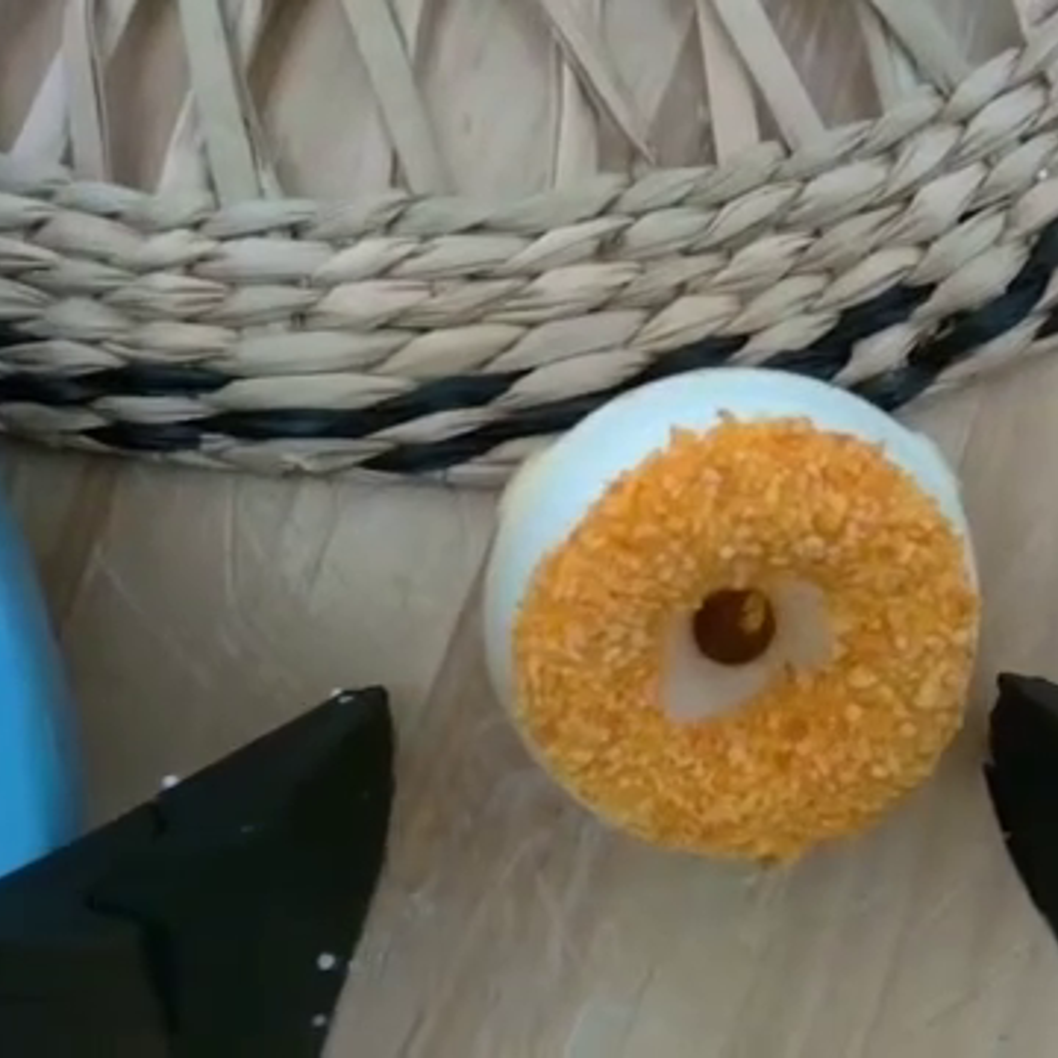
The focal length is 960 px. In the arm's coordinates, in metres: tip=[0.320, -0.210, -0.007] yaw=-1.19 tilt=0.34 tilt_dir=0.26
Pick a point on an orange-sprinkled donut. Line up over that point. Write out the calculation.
Orange-sprinkled donut: pixel (733, 639)
Going straight down, the gripper lands at: (682, 705)
Gap right in the picture: about 0.003 m
Gap up in the picture: about 0.010 m
Picture right, in the arm's axes = (cos(yaw), sin(yaw)) = (cos(-1.19), sin(-1.19)) = (0.372, -0.928)
Picture up, in the arm's axes = (-sin(yaw), cos(yaw)) = (0.928, 0.372)
Move = gap right * picture right + gap up * picture up = 0.003 * (0.372, -0.928) + 0.010 * (0.928, 0.372) = (0.010, 0.001) m
Target = tip + move = (0.320, -0.210) + (0.010, 0.001) = (0.330, -0.209) m
Distance to move = sqrt(0.010^2 + 0.001^2) = 0.010 m
Lined up to begin with (within 0.02 m)? 0.010 < 0.02, so yes
